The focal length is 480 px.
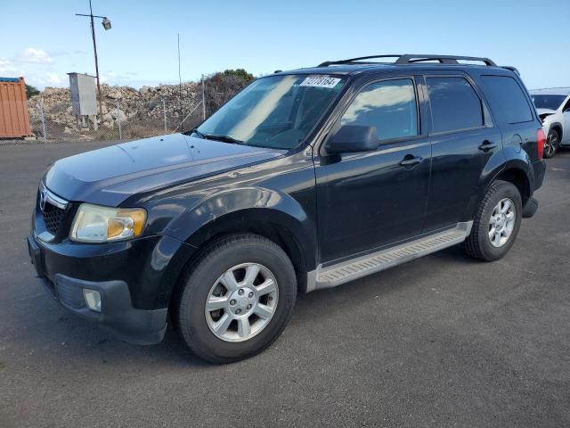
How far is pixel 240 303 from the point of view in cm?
303

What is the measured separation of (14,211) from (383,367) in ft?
19.3

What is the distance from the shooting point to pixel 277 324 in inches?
127

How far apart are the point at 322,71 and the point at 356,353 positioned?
2.24m

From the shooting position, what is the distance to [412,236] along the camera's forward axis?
4082 millimetres

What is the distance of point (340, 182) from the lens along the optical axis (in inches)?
134

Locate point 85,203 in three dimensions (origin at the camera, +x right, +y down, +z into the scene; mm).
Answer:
(-1165, -60, 2785)

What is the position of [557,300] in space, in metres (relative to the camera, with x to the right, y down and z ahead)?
(2.27, 0.72, 3.98)

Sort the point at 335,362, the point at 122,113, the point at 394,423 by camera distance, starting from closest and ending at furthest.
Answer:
the point at 394,423 → the point at 335,362 → the point at 122,113

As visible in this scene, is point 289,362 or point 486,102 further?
point 486,102

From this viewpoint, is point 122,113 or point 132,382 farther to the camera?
point 122,113

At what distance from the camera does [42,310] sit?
3.79 m

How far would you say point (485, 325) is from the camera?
355cm

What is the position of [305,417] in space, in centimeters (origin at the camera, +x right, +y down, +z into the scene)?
(11, 109, 256)

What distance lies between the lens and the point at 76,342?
3318 mm

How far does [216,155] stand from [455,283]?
253 cm

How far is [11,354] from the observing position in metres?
3.18

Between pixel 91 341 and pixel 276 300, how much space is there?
4.40ft

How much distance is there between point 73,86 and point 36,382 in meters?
20.9

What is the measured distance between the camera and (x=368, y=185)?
3566 mm

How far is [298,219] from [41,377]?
1.87 metres

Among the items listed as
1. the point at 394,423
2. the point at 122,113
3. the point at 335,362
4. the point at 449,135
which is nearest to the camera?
the point at 394,423
